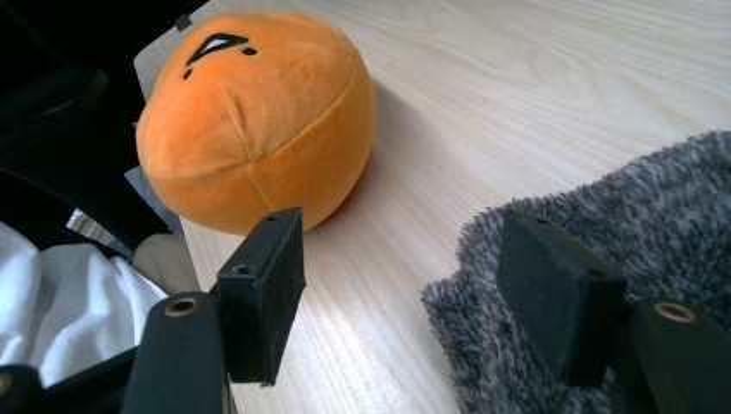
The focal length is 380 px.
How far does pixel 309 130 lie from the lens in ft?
0.549

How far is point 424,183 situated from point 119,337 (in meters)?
0.266

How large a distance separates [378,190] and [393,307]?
7.1 centimetres

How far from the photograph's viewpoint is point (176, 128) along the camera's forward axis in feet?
0.509

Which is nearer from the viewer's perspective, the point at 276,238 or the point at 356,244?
the point at 276,238

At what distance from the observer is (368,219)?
0.678 feet

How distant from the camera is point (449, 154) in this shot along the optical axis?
0.692 ft

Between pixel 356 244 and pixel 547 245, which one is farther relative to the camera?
pixel 356 244

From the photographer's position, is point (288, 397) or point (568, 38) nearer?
point (288, 397)

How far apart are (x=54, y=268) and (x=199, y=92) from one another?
0.993ft

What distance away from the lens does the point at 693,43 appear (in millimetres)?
190

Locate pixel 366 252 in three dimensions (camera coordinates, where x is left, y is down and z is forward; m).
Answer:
(-0.001, 0.024, 0.195)

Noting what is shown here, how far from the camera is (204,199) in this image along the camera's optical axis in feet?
0.532

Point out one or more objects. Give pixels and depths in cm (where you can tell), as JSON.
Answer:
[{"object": "plush", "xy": [254, 121], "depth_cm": 15.8}, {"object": "cloth", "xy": [637, 225]}]

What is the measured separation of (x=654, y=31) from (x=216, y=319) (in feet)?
0.846

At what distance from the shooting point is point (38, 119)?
361 millimetres

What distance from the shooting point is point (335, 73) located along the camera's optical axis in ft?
0.574

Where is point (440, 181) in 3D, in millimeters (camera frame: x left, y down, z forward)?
(-41, -13, 203)
